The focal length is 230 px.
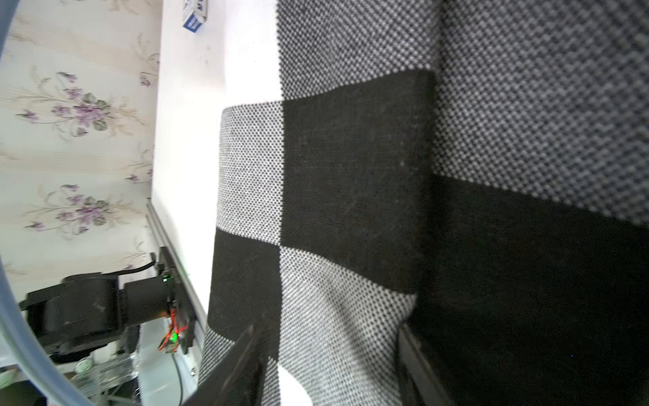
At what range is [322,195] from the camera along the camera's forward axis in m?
0.103

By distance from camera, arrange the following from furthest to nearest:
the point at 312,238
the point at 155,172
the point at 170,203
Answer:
the point at 155,172, the point at 170,203, the point at 312,238

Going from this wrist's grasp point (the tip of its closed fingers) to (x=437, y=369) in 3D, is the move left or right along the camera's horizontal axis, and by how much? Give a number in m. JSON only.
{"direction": "right", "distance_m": 0.030}

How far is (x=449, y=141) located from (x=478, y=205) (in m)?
0.022

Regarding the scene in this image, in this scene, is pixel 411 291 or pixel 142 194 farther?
pixel 142 194

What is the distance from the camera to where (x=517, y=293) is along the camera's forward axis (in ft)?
0.231

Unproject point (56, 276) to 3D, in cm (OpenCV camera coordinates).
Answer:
(-61.4, 15.9, 51.6)

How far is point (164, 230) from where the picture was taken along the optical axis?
1.513 ft

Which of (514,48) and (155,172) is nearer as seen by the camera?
(514,48)

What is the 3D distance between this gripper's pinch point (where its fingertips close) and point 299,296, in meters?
0.025

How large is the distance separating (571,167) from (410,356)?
0.220 ft

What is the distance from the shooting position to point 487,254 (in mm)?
74

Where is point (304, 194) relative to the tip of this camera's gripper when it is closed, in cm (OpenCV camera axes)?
(-1.1, -5.4, 1.5)

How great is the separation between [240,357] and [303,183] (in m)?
0.069

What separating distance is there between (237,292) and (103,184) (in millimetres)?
596

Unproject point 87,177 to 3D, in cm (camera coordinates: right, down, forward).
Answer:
(-52.7, -5.0, 49.8)

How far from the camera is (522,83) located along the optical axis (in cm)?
6.3

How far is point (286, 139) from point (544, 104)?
0.097 meters

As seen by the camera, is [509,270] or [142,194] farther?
[142,194]

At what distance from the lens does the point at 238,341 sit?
0.079 m

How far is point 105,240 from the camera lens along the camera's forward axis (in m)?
0.556

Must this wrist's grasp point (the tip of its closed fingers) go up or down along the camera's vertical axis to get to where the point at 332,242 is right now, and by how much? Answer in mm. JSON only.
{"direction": "up", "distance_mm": 34}

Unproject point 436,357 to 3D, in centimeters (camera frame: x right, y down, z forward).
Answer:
(3.2, 4.3, 6.7)

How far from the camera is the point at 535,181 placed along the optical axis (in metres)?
0.066

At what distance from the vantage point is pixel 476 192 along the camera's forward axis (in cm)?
7.5

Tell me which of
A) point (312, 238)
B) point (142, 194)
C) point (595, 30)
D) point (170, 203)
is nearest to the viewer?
point (595, 30)

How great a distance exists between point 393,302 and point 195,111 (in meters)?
0.347
